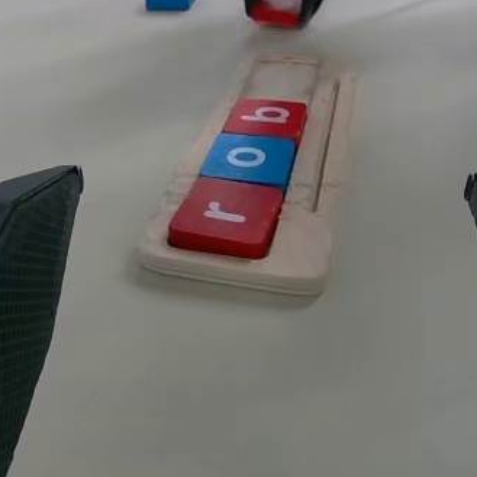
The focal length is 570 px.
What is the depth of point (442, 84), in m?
0.295
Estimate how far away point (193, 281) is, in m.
0.181
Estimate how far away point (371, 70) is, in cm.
31.3
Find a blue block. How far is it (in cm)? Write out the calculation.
Position in the image: (260, 160)
Opposite edges: (210, 151), (292, 165)
Apparent span = sqrt((292 - 210)^2 + (165 - 151)^2) = 83 px
Real span: about 3.3 cm
Distance = focal length * real span / apparent span = 570 * 3.3 / 83 = 22.7 cm
